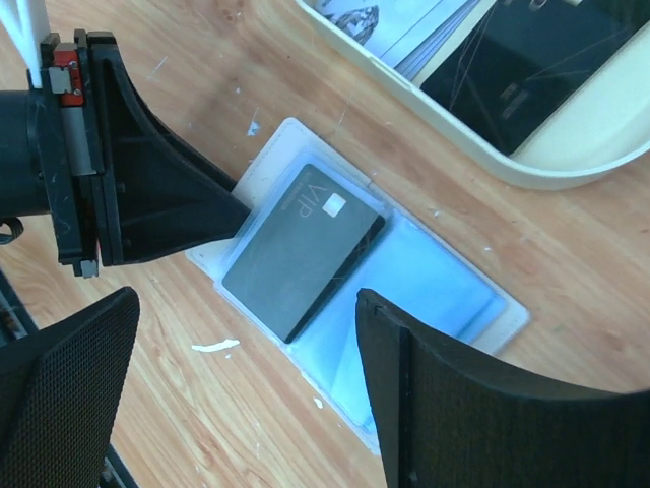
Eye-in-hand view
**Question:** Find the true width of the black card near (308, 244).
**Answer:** 0.056 m

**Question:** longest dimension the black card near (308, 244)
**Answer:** 0.085 m

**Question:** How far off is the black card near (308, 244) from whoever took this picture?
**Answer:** 0.236 m

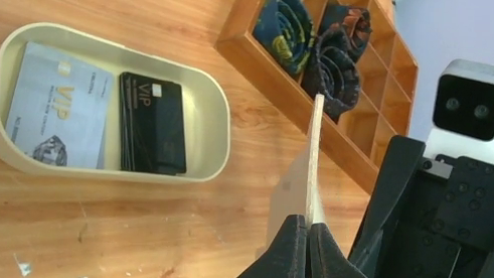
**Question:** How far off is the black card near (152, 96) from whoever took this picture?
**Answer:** 0.387 m

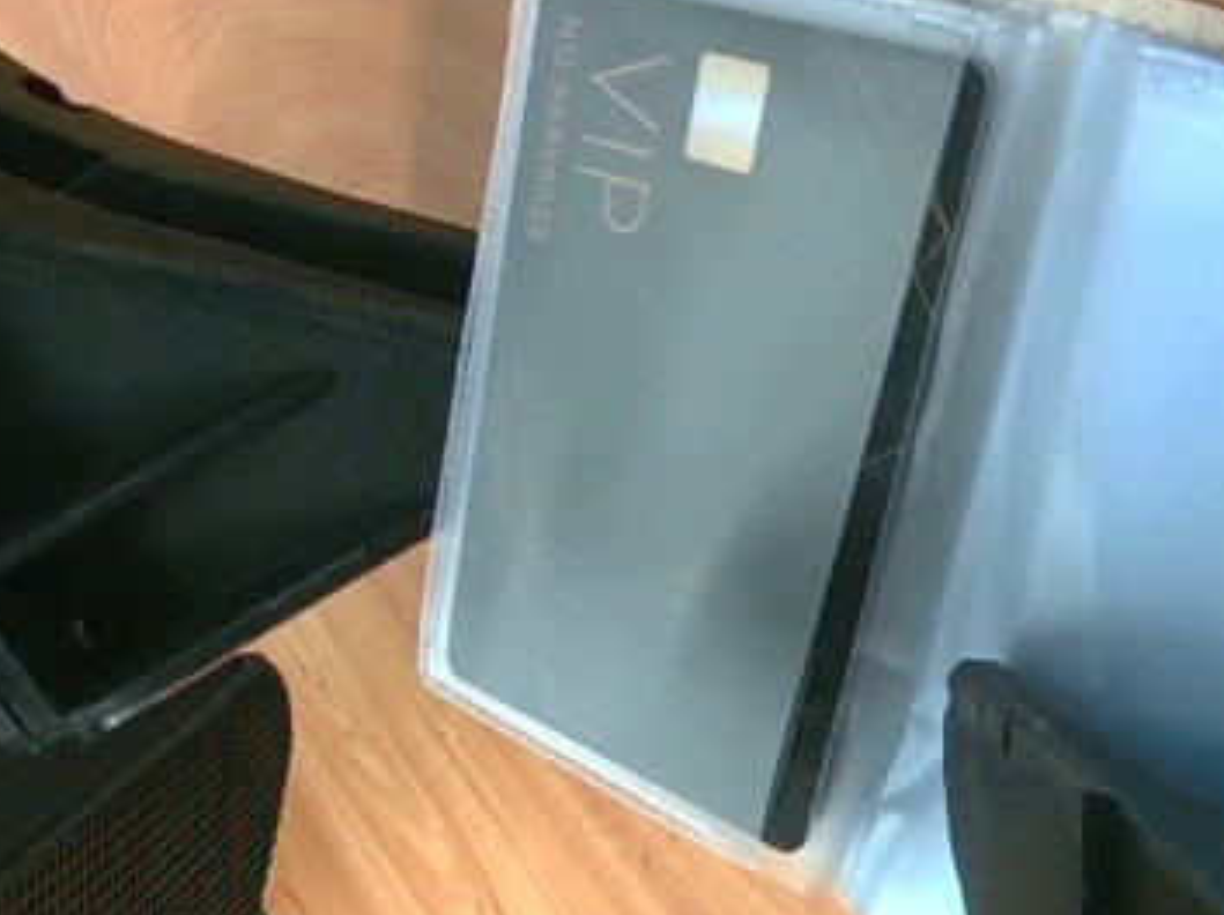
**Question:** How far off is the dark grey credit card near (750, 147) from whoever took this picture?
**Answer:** 0.152 m

